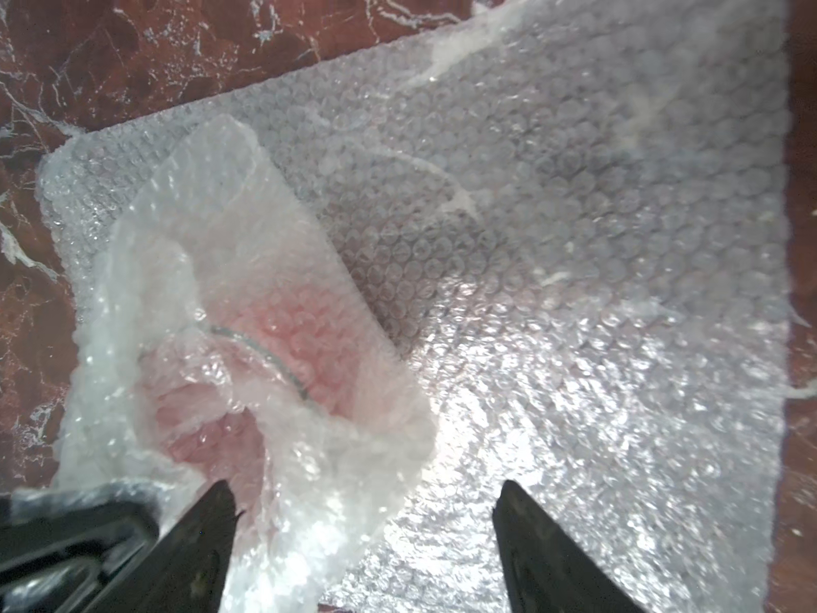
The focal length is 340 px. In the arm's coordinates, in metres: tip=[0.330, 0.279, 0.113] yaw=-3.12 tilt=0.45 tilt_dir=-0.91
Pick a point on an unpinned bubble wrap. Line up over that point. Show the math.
Unpinned bubble wrap: at (532, 162)
Going straight down, the gripper lands at: (415, 382)
Error right in the image ≈ 0.052 m
Error up in the image ≈ 0.104 m
Image right, in the arm's axes = (cos(yaw), sin(yaw)) = (cos(-3.12), sin(-3.12)) = (-1.000, -0.022)
Image up, in the arm's axes = (-sin(yaw), cos(yaw)) = (0.022, -1.000)
Move = error right × image right + error up × image up = 0.052 × (-1.000, -0.022) + 0.104 × (0.022, -1.000) = (-0.050, -0.105) m
Target = tip + move = (0.330, 0.279) + (-0.050, -0.105) = (0.280, 0.174) m
Distance to move = √((-0.050)² + (-0.105)²) = 0.116 m
Already lined up (within 0.02 m)? 0.116 ≥ 0.02, so no
